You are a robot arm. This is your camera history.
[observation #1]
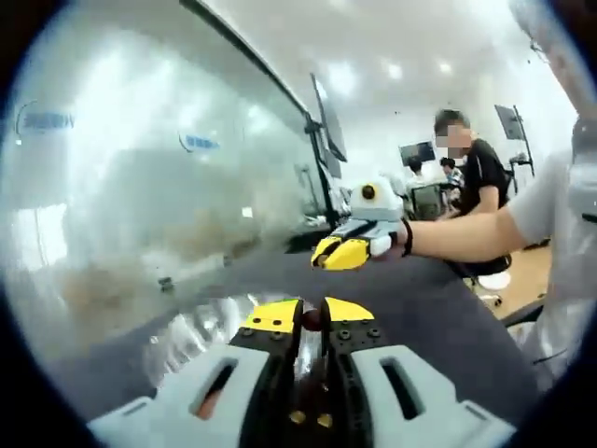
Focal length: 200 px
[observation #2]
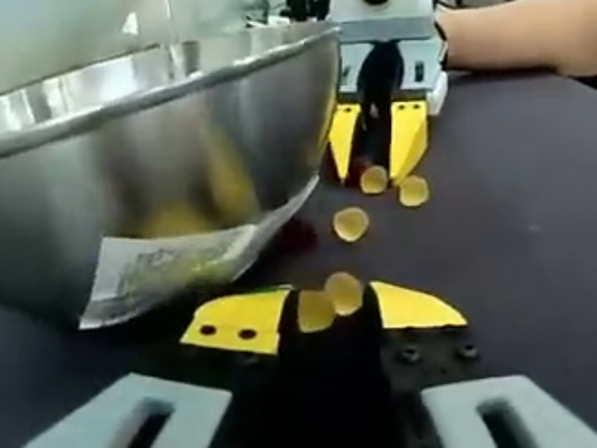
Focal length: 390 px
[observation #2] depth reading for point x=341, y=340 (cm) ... 13.1
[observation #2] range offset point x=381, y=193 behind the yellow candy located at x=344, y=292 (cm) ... 5.7
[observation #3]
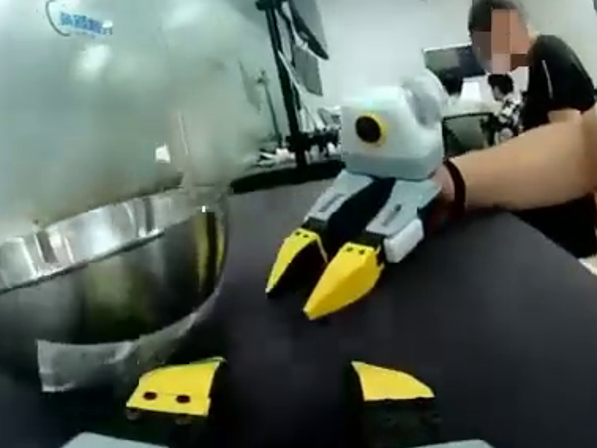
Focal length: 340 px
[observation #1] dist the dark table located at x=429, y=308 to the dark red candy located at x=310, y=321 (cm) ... 28.7
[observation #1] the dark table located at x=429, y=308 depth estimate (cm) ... 27.1
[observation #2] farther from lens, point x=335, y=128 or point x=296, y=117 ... point x=335, y=128
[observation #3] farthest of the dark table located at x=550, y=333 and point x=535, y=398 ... dark table located at x=550, y=333
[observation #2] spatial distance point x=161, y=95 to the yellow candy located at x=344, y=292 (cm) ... 10.6
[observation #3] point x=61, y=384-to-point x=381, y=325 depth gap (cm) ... 9.2
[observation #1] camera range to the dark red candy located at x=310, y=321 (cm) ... 11.0
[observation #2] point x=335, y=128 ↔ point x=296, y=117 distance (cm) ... 14.7
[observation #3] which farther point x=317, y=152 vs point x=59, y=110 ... point x=317, y=152
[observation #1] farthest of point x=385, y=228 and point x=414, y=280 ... point x=414, y=280
